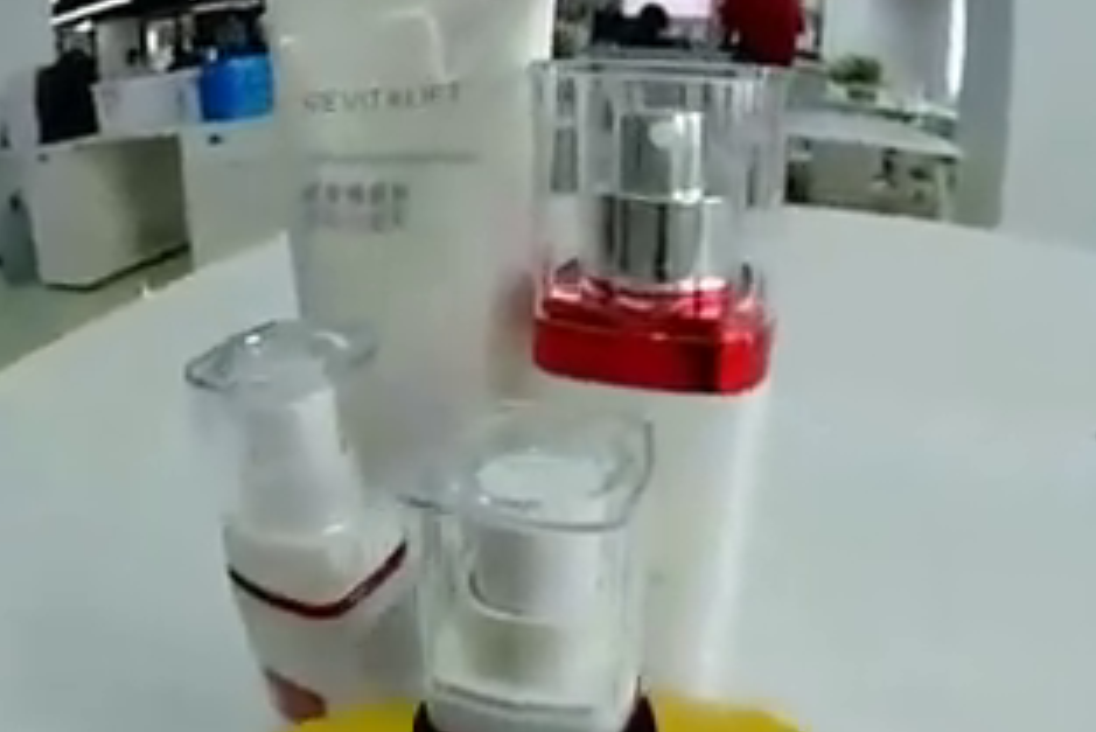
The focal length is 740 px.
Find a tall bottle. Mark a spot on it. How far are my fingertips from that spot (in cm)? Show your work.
Where the fingertips would meet: at (593, 685), depth: about 12.8 cm
Tall bottle: at (660, 152), depth: about 10.8 cm
Forward = object depth - fingertip depth = 10.8 - 12.8 = -2.0 cm
Right of the fingertips: about 0.8 cm
Down from the fingertips: about -9.0 cm
Distance = sqrt(forward^2 + right^2 + down^2) = sqrt((-2.0)^2 + 0.8^2 + (-9.0)^2) = 9.3 cm
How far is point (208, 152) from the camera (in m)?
2.583
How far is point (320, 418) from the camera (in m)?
0.119
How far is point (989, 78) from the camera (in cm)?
206.7
